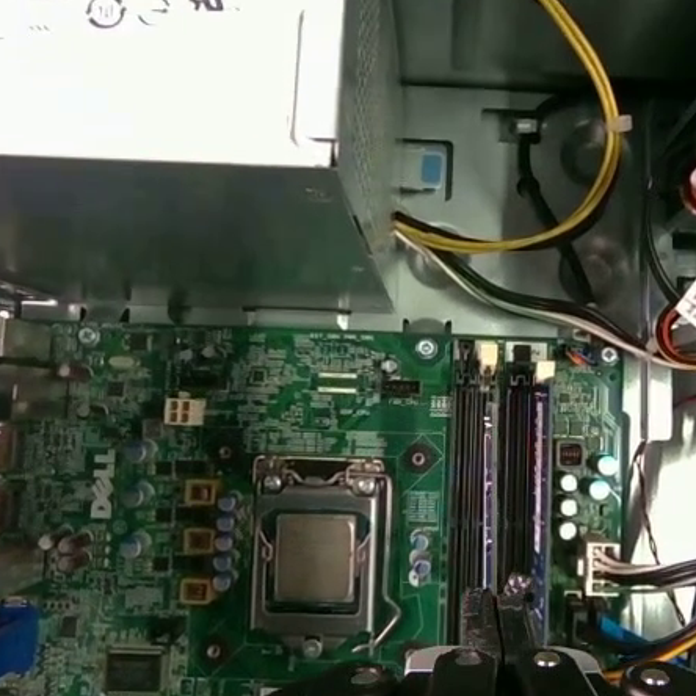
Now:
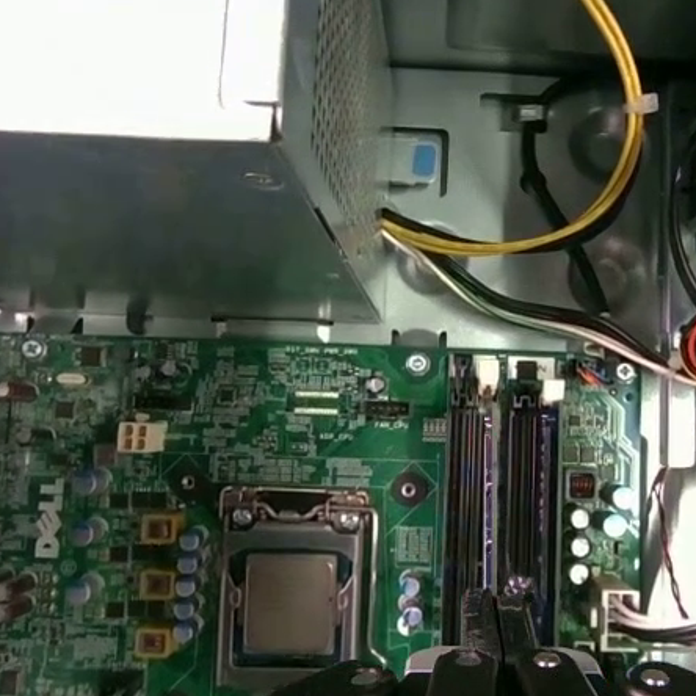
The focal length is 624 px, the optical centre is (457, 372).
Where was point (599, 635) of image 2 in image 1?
[585, 582]
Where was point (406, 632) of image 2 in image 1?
[417, 583]
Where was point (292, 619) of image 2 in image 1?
[317, 571]
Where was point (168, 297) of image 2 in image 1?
[204, 289]
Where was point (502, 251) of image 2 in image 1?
[500, 249]
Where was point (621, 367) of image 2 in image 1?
[605, 351]
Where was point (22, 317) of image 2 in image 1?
[76, 307]
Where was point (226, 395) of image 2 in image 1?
[258, 376]
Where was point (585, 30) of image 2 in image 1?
[573, 55]
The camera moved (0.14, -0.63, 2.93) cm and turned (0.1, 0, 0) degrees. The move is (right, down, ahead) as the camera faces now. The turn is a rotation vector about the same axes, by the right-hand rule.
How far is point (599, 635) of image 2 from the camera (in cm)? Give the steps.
In image 1: (585, 582)
Lens distortion: small
Without the rotation = (585, 582) rotated by (-0.1, 0, 0) degrees = (585, 583)
Parallax in y = 583 - 635 = -52 px
Pixels from centre = 583 - 372 = 211 px
Depth = (focal length · move down - pixels from centre · move ahead) / parallax = (624 · (-0.63) - 211 · 2.93) / (-52) = (-393.12 - 618.23) / (-52) = -1011.35 / (-52) = 19.4 cm
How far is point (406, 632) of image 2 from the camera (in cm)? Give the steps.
In image 1: (417, 583)
Lens distortion: small
Without the rotation = (417, 583) rotated by (-0.1, 0, 0) degrees = (417, 584)
Parallax in y = 584 - 632 = -48 px
Pixels from centre = 584 - 372 = 212 px
Depth = (focal length · move down - pixels from centre · move ahead) / parallax = (624 · (-0.63) - 212 · 2.93) / (-48) = (-393.12 - 621.16) / (-48) = -1014.28 / (-48) = 21.1 cm
